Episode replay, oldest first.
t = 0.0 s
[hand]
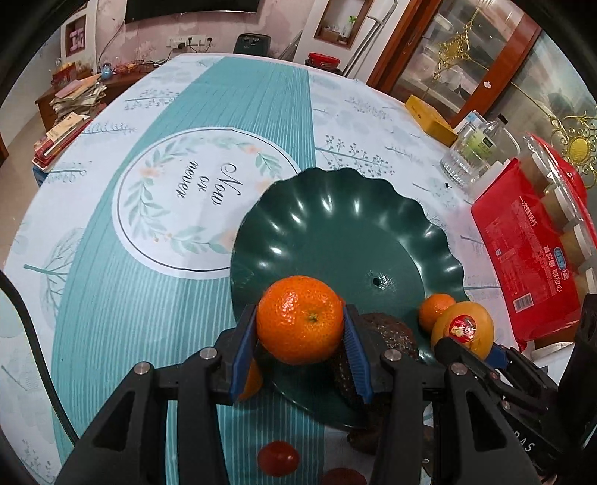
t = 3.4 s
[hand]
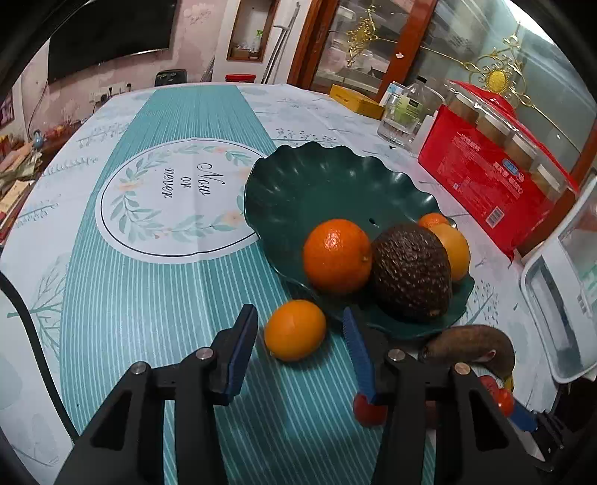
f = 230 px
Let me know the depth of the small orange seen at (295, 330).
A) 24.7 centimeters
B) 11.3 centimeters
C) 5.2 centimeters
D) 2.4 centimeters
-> B)
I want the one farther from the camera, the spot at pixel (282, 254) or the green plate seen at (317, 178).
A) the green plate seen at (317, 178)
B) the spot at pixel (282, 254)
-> A)
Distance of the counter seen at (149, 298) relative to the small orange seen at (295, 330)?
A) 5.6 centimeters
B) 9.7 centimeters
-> B)
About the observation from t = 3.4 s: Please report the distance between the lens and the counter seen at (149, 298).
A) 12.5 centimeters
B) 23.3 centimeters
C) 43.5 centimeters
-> A)
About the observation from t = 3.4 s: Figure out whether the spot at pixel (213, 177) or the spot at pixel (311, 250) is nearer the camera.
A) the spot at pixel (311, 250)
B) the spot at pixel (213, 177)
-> A)
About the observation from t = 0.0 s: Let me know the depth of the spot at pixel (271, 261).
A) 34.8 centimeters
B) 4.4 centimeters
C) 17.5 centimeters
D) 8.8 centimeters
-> C)
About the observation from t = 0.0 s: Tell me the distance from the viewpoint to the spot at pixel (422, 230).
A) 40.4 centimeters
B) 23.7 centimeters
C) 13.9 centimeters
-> B)
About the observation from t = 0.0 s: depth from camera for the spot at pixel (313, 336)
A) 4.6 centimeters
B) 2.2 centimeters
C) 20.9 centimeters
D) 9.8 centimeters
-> D)
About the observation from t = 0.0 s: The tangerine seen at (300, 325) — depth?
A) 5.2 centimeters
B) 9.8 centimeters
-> B)
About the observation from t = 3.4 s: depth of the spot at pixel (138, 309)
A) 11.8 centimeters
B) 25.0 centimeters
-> A)
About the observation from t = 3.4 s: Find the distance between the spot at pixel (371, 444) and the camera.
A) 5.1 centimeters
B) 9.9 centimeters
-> B)
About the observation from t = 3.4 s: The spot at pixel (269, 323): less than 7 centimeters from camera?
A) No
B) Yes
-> A)
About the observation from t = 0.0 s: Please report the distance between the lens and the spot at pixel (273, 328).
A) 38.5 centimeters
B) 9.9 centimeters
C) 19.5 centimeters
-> B)
